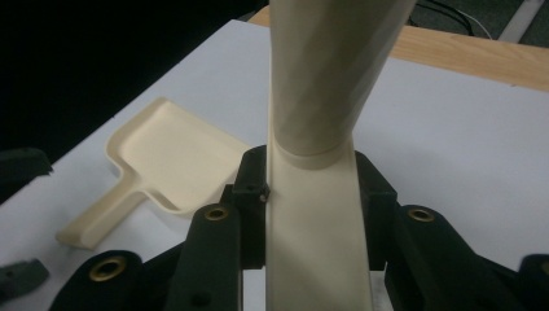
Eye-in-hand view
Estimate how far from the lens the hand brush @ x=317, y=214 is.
79 millimetres.
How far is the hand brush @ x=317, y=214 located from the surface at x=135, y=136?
332 millimetres.
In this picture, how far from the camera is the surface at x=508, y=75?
307 millimetres.
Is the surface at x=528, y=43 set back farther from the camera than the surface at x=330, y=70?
Yes.
